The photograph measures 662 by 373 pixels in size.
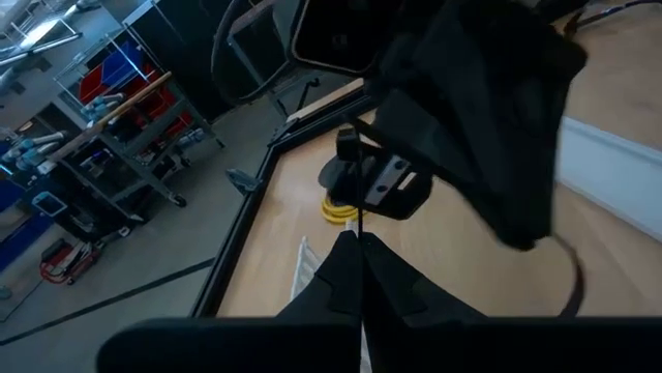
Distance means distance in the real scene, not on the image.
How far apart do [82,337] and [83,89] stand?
3.190 meters

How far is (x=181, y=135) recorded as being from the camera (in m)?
3.843

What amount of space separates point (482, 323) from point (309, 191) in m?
0.420

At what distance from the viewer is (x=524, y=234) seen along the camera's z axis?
0.092 meters

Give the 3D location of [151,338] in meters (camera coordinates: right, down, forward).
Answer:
(-0.019, 0.016, 0.035)

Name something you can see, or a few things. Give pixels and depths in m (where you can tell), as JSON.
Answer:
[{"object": "yellow spool", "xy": [336, 211], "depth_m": 0.369}, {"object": "thin black ziptie", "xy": [360, 212]}]

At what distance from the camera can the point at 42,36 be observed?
411.0 cm

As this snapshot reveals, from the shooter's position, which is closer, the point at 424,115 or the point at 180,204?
the point at 424,115

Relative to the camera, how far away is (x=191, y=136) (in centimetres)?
396.7

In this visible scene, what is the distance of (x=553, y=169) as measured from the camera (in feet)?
0.321

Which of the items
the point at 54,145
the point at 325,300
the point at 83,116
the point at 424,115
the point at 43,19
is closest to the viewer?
the point at 325,300

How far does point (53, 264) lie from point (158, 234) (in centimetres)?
133.9

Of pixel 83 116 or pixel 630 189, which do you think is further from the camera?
pixel 83 116

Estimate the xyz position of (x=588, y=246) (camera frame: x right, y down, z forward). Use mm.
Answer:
(160, 36, 209)

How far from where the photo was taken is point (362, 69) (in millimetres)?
159

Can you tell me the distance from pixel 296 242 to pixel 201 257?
198.1cm

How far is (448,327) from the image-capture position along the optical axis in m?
0.046

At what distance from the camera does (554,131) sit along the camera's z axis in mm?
106
